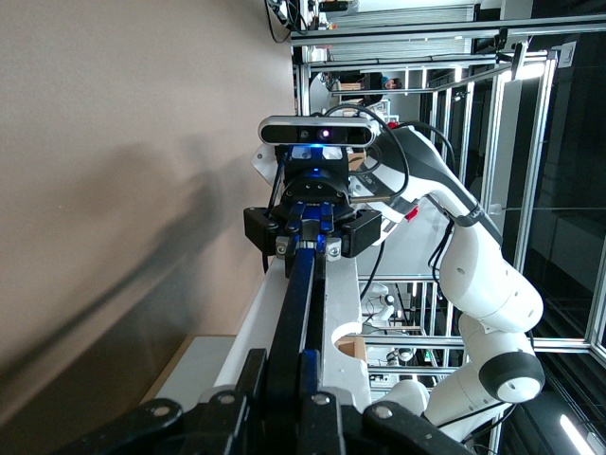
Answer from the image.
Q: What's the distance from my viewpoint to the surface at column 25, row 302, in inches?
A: 9 inches.
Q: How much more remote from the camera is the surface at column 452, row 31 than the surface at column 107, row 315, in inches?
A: 37 inches.
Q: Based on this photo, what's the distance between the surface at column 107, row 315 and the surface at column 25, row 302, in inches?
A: 3 inches.
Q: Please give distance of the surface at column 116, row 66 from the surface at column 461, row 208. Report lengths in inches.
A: 18 inches.
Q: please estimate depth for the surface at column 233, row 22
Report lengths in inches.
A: 25 inches.
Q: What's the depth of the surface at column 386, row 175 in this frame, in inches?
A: 19 inches.
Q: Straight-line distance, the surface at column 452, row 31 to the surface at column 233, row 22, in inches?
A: 36 inches.
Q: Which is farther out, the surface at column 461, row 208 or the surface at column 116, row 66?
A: The surface at column 461, row 208.
